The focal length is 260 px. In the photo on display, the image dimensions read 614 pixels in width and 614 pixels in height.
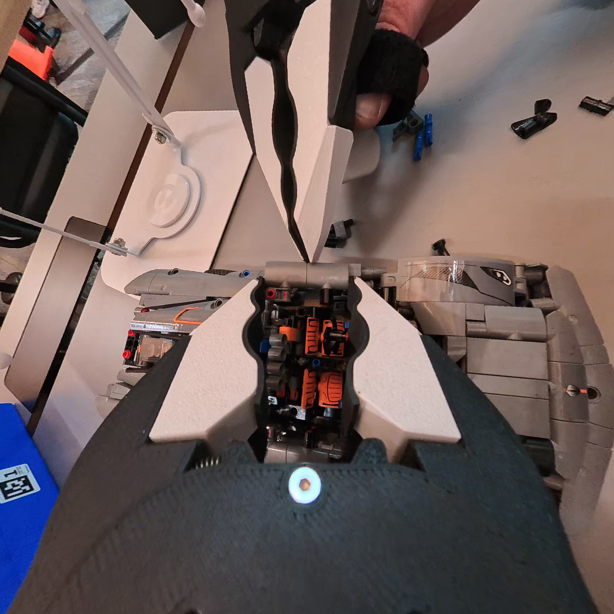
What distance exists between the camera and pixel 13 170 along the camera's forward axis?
0.815m

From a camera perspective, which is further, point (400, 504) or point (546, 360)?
point (546, 360)

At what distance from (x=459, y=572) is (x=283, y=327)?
12.2 centimetres

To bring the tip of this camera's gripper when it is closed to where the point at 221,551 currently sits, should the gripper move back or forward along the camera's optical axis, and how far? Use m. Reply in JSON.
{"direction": "back", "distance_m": 0.110}

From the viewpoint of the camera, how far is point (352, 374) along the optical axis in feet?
0.253

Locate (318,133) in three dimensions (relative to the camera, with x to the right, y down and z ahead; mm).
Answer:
(5, -74, 110)

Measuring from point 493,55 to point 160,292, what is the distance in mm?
299

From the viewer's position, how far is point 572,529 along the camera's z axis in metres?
0.108

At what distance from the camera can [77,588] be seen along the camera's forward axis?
0.125 ft

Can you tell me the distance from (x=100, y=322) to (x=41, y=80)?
4.136 ft

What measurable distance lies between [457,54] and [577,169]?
12.8 cm

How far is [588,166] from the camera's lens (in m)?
0.157

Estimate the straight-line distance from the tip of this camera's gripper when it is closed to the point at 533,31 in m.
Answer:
0.241

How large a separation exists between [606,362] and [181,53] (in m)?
0.515

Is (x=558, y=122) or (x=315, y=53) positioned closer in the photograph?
(x=315, y=53)

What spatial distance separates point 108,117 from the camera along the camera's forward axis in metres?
0.380

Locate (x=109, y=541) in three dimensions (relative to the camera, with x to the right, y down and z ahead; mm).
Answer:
(-32, 39, 42)

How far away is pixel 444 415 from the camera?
0.066 m

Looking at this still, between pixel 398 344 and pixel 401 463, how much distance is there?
37mm

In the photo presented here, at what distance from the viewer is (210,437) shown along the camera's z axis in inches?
2.44

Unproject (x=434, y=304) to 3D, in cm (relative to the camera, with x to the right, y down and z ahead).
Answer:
(6.3, -0.1, 12.7)

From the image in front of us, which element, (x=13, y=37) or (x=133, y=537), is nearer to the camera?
(x=133, y=537)

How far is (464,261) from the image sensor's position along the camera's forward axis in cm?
12.9

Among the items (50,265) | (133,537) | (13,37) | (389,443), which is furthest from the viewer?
(50,265)

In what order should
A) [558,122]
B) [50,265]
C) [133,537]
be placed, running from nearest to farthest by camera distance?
[133,537] → [558,122] → [50,265]

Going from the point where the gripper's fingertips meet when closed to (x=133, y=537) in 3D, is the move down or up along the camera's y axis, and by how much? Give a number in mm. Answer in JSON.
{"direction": "down", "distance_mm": 54}

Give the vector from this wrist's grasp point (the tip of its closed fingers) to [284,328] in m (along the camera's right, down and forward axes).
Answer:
(-0.013, 0.028, 0.000)
